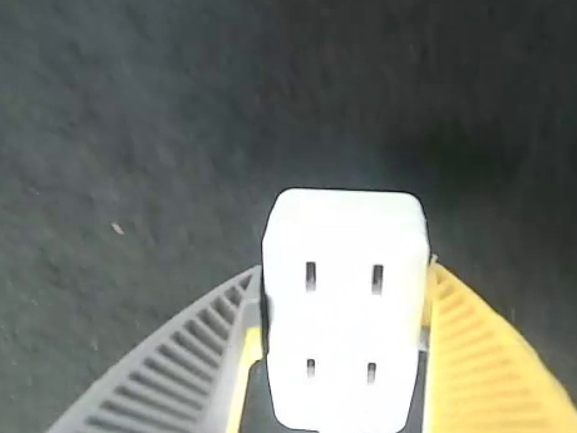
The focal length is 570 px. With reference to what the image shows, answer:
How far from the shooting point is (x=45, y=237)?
170 mm

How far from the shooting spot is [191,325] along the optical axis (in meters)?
0.107

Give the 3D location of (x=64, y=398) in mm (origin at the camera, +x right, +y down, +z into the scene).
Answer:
(-71, 57, 186)

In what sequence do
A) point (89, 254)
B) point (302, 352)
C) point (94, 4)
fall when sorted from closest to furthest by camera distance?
1. point (302, 352)
2. point (94, 4)
3. point (89, 254)

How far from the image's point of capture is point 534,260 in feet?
0.448

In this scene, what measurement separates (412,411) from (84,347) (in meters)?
0.099

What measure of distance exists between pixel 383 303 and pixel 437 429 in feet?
0.108

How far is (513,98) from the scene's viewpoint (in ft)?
0.417

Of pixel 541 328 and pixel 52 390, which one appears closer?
pixel 541 328

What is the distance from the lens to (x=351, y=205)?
11.7 centimetres

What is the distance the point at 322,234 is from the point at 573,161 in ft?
0.206

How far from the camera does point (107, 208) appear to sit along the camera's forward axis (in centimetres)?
16.2

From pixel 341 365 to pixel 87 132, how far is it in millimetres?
92

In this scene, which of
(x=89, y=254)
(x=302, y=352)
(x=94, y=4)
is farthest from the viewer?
(x=89, y=254)

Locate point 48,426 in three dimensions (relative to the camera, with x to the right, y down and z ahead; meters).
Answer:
(-0.078, 0.068, 0.191)

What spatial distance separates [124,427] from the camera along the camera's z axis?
8.6 cm

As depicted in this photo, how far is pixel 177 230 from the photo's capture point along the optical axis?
0.521 ft

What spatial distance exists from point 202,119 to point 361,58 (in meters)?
0.044

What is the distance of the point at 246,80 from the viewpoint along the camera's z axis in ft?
0.464

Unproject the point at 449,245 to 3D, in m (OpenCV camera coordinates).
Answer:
(0.040, 0.007, 0.141)

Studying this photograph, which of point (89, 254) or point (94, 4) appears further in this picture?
point (89, 254)

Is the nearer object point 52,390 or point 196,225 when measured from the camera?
point 196,225

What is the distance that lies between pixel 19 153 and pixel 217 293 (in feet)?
0.279
